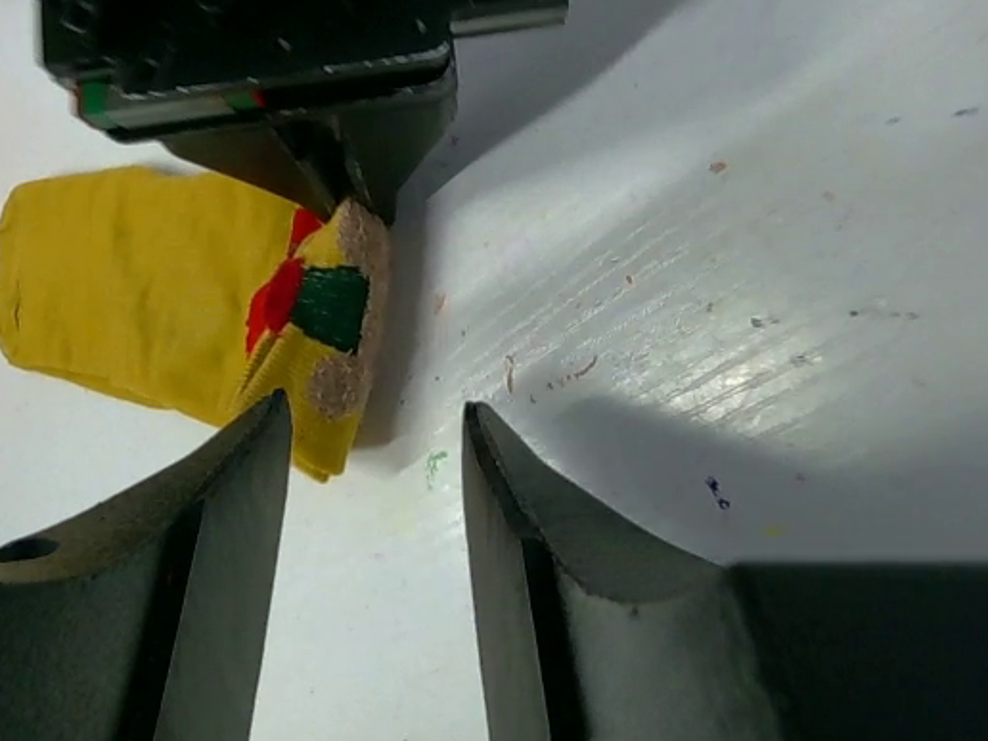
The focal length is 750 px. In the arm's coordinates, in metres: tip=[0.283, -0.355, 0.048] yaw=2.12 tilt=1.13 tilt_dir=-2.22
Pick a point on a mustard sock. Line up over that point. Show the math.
Mustard sock: at (192, 293)
Spot straight below the gripper: (484, 417)
Error right in the picture ≈ -0.107 m
Error up in the picture ≈ 0.038 m
Picture right, in the arm's axes = (cos(yaw), sin(yaw)) = (cos(2.12), sin(2.12)) = (-0.522, 0.853)
Picture up, in the arm's axes = (-sin(yaw), cos(yaw)) = (-0.853, -0.522)
Move = error right · picture right + error up · picture up = -0.107 · (-0.522, 0.853) + 0.038 · (-0.853, -0.522) = (0.023, -0.111) m
Goal = tip + move = (0.283, -0.355) + (0.023, -0.111) = (0.306, -0.466) m
Length of the move = √(0.023² + (-0.111)²) = 0.113 m
Lined up already (within 0.02 m)? 0.113 ≥ 0.02, so no
